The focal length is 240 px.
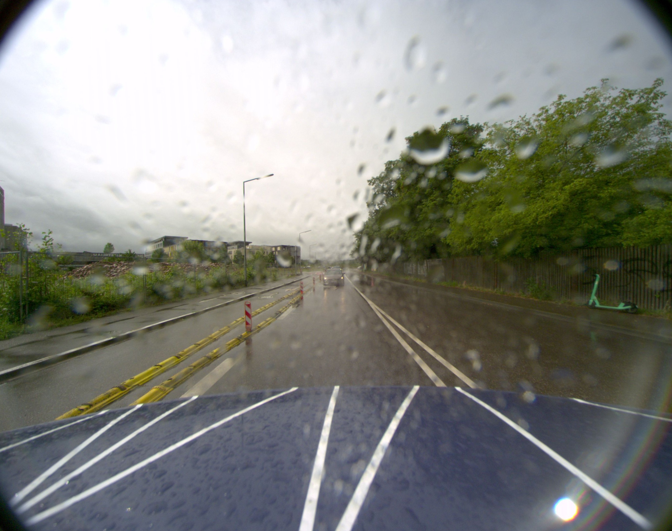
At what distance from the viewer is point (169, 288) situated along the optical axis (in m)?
11.1

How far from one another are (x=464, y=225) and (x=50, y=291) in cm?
1541

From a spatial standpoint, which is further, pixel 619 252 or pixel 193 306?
pixel 193 306

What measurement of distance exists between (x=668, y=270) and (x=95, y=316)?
17050 millimetres

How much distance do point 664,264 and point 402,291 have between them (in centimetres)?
2286

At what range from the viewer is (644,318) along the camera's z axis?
678cm

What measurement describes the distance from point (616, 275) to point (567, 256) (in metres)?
1.67

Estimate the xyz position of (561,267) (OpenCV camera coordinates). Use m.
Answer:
(8.97, 0.00, 9.45)

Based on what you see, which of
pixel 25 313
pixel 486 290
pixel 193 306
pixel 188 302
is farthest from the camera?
pixel 486 290

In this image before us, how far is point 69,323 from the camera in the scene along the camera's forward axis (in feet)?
21.7

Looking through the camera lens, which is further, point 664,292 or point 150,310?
point 150,310

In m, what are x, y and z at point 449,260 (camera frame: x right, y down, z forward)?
(8.35, -0.54, 17.57)

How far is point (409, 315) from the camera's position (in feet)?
26.4

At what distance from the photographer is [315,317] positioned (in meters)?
7.97

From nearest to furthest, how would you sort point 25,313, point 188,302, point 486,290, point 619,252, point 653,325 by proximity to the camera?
1. point 25,313
2. point 653,325
3. point 619,252
4. point 188,302
5. point 486,290

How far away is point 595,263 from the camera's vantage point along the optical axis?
8.28 meters

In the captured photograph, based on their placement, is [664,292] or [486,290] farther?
[486,290]

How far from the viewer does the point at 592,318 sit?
738 centimetres

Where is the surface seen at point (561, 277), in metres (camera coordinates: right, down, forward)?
(8.94, 0.35, 9.42)

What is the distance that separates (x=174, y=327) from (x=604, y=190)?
14695mm

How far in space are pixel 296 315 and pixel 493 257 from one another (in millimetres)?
10748

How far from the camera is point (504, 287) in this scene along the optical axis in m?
12.3

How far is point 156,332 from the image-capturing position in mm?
6440
